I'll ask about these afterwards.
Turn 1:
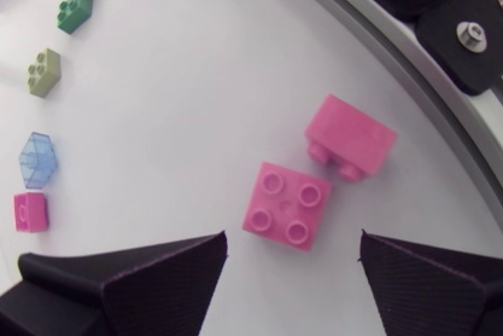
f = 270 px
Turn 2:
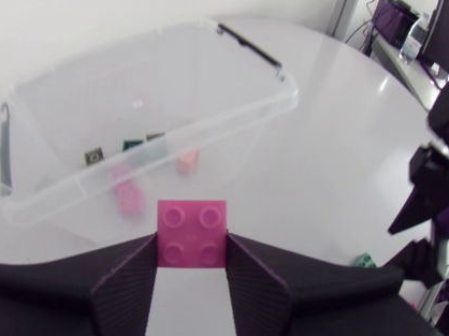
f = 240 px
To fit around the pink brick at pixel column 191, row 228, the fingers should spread 30mm.
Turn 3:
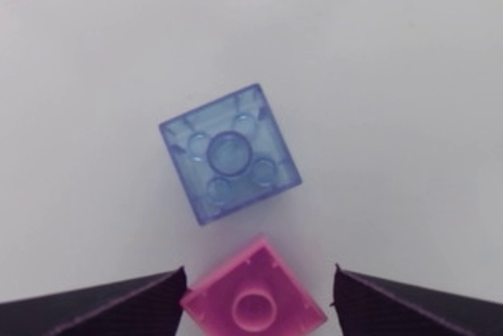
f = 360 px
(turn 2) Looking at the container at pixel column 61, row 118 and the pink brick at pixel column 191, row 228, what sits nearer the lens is the pink brick.
